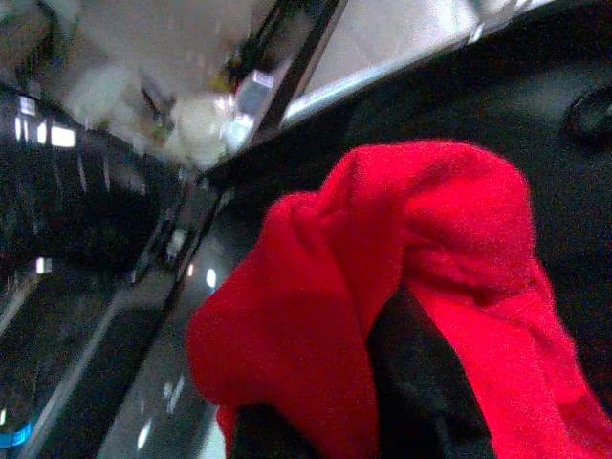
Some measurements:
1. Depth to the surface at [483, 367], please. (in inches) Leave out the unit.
3.4
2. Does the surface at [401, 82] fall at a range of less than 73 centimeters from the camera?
Yes.
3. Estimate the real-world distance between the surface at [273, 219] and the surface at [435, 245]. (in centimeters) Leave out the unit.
3.4
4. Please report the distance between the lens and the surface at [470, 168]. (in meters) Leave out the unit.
0.082
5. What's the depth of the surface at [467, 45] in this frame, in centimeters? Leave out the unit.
25.7
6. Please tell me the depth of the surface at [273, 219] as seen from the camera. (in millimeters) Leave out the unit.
71
